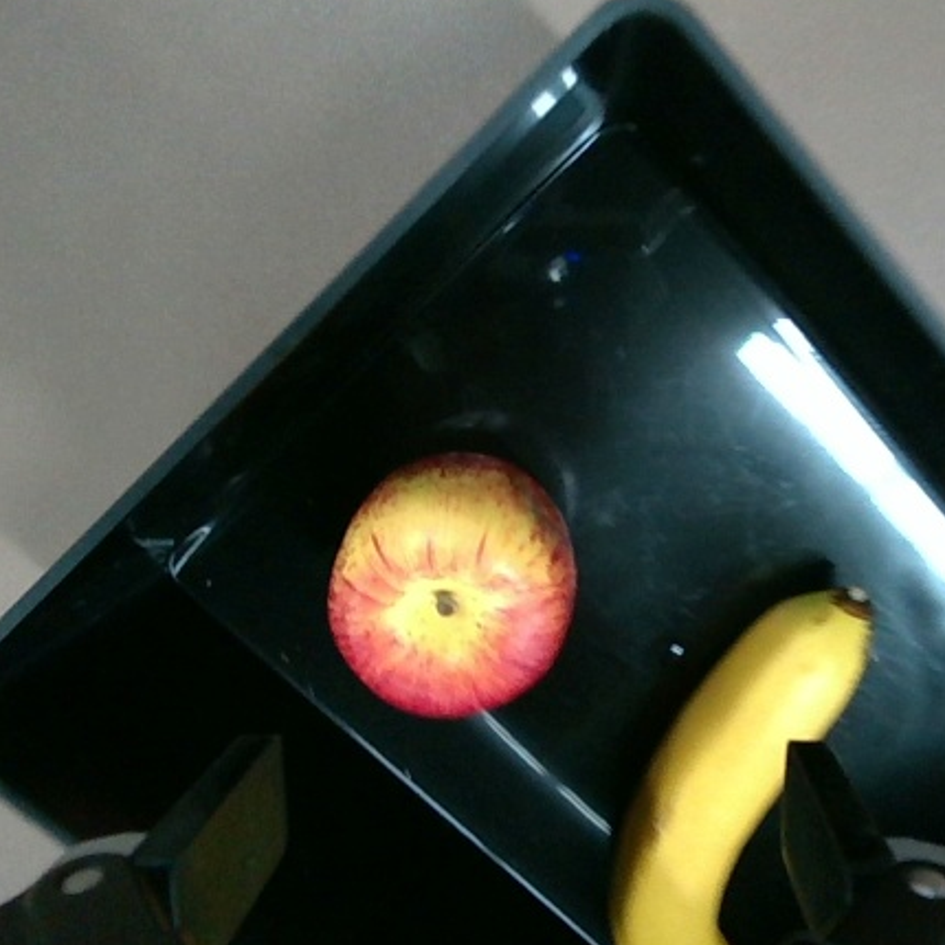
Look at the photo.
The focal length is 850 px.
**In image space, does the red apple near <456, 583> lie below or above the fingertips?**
above

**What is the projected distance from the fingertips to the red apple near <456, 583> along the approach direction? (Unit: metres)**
around 0.059 m

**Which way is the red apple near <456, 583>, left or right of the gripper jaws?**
left

